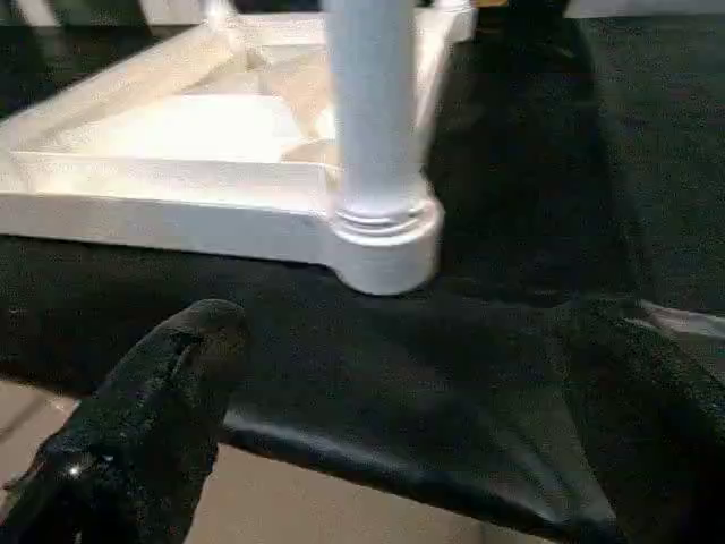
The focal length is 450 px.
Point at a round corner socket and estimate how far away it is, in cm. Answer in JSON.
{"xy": [383, 260], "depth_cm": 22.6}
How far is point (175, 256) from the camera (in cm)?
28.3
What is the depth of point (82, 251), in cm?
29.5
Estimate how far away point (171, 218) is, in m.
0.27
